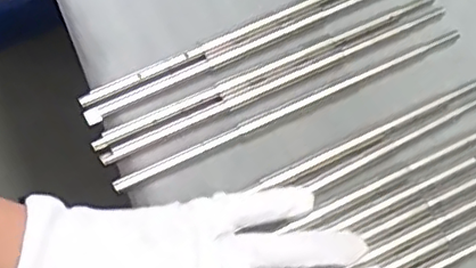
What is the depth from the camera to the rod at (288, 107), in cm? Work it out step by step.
Opposite edges: (114, 187), (456, 33)
Actual size across the line of sight ≈ 20.4 cm
Size in pixels = sqrt((456 - 114)^2 + (187 - 33)^2) = 375 px
Focal length ≈ 660 px
Distance from the camera = focal length * actual size / size in pixels = 660 * 20.4 / 375 = 35.9 cm
